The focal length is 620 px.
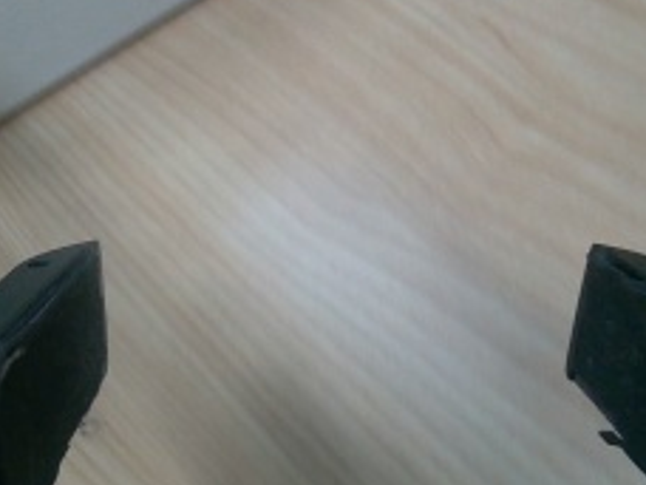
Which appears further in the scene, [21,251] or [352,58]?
[352,58]

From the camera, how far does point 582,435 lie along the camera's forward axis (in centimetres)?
16.6

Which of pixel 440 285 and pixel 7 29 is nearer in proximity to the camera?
pixel 440 285

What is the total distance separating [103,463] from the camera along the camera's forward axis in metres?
0.165

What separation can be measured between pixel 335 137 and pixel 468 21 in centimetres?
8.0

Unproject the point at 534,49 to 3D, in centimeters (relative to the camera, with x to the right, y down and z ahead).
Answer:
(8.1, -7.4, 24.4)

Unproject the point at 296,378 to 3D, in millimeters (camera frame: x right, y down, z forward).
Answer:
(-8, 39, 177)

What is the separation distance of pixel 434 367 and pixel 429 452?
0.079ft

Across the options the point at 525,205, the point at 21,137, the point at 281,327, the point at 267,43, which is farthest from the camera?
the point at 267,43

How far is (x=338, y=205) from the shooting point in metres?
0.208

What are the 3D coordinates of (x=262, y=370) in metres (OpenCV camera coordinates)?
(-0.018, 0.037, 0.178)

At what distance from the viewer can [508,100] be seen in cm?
23.0

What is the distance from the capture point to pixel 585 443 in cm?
16.5

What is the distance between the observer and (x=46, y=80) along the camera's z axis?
0.773ft

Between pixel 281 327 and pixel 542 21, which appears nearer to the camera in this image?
pixel 281 327

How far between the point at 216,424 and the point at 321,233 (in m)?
0.069

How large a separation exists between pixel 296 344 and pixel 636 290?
11.3 cm

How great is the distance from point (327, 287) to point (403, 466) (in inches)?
2.24

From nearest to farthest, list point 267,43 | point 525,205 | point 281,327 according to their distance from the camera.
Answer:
point 281,327
point 525,205
point 267,43

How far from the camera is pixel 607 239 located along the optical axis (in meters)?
0.197

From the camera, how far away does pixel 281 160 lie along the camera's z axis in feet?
0.720

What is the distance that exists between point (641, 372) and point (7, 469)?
78mm

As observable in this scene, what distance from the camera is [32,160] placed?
22.4 centimetres
